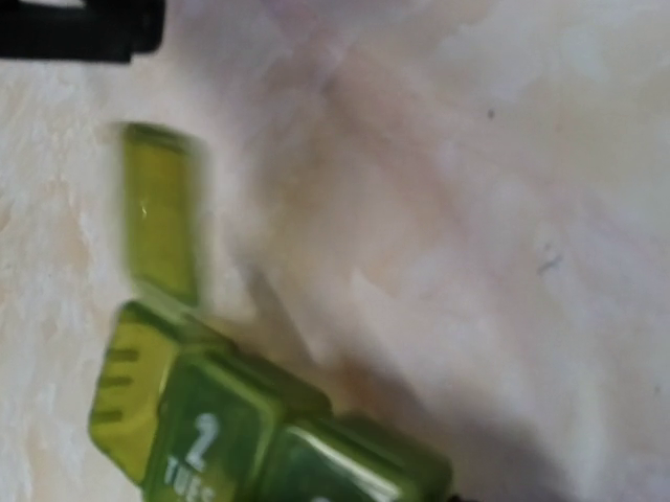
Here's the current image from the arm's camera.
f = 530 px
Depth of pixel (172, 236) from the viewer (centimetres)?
11.8 centimetres
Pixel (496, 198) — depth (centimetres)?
10.9 centimetres
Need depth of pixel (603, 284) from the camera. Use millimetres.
94 millimetres
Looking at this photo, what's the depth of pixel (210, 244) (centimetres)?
14.8 centimetres
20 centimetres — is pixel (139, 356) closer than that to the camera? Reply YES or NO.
YES
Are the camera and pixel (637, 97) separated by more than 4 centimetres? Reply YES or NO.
YES
